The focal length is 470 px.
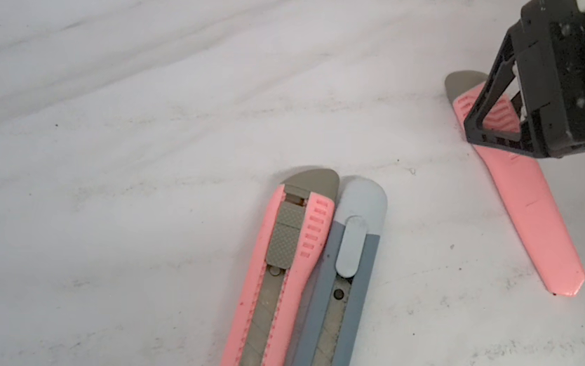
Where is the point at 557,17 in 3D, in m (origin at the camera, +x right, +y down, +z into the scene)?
(0.118, -0.070, 0.200)

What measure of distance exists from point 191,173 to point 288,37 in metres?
0.114

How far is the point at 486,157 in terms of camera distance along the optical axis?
285 mm

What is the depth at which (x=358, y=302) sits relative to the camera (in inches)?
9.48

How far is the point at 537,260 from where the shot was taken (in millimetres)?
260

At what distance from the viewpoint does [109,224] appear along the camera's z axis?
0.267m

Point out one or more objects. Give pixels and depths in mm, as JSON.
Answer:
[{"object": "grey end cap", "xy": [464, 83], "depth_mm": 327}]

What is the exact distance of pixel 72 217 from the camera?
0.268 meters

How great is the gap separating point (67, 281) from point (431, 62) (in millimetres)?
253

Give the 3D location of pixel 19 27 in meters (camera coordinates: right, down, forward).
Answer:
(-0.145, -0.078, 0.324)

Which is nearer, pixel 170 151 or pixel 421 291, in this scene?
pixel 421 291

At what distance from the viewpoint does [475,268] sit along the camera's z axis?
262 mm

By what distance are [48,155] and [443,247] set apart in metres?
0.215

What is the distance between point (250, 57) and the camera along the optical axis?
0.326 meters

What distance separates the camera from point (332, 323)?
0.236 meters

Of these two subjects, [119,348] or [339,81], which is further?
[339,81]

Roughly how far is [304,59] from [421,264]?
5.86 inches

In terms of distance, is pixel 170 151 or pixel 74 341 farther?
pixel 170 151
